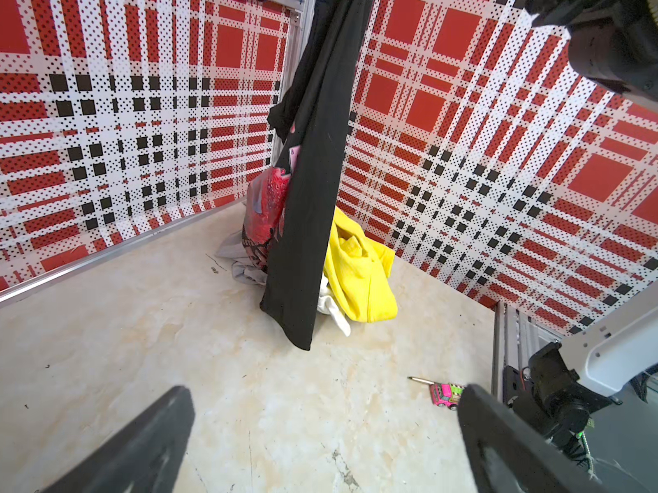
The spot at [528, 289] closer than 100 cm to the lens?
yep

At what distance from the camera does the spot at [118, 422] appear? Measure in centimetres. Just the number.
33.8

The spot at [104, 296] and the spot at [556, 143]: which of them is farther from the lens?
spot at [556, 143]

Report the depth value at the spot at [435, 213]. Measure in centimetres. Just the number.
73.0

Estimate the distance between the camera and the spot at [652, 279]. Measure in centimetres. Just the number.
57.9

